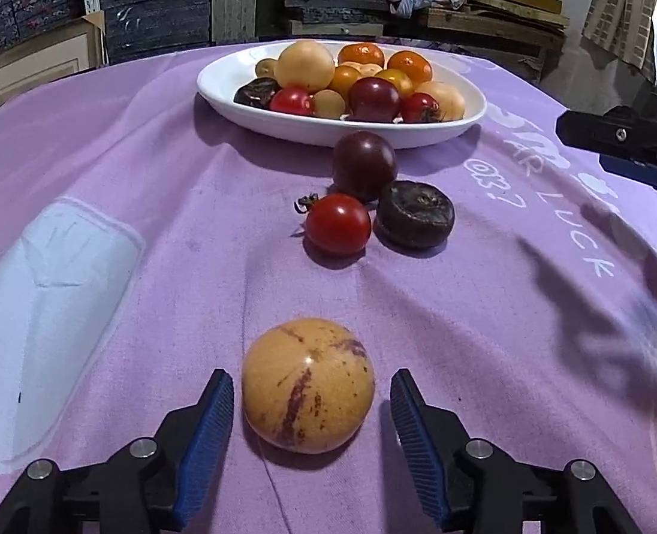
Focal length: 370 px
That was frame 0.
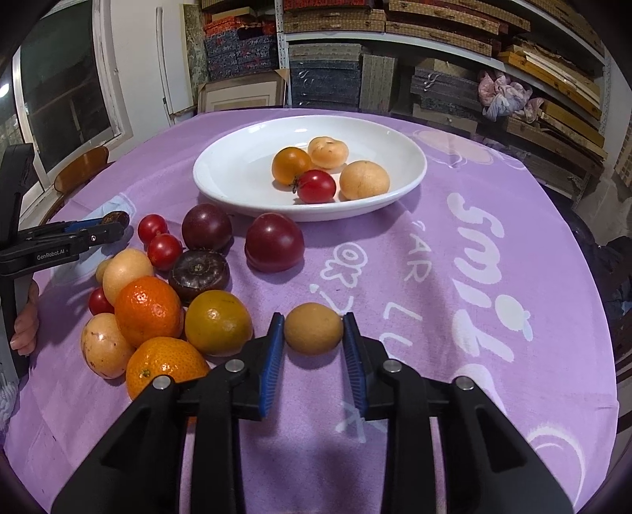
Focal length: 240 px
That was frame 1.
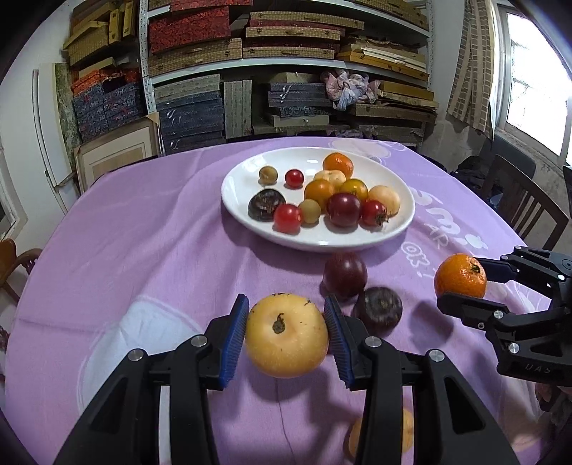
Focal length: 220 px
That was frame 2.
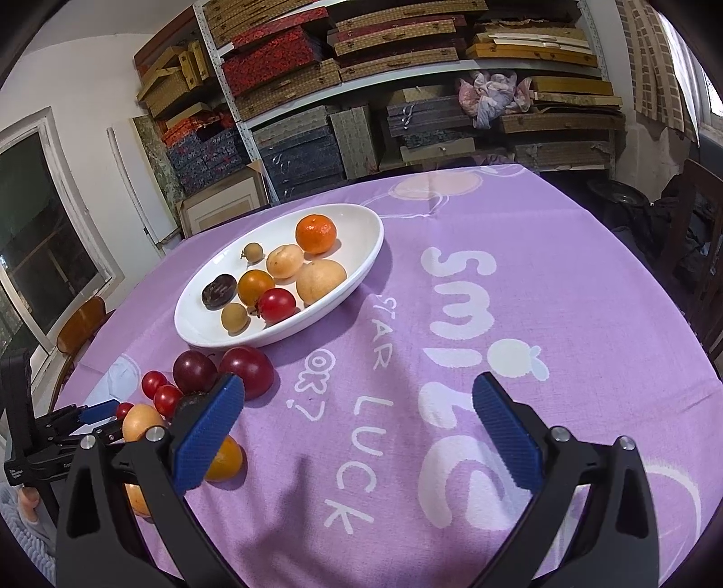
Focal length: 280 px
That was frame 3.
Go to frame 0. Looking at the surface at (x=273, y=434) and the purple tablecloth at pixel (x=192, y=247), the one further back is the purple tablecloth at pixel (x=192, y=247).
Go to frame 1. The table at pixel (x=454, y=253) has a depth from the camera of 7 inches.
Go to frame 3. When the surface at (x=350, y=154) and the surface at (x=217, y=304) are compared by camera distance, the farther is the surface at (x=350, y=154).
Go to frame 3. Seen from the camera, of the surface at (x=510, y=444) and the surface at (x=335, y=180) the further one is the surface at (x=335, y=180).
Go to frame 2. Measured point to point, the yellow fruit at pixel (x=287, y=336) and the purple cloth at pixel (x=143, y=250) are 9 inches apart.
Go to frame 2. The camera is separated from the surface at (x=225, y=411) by 5 inches.
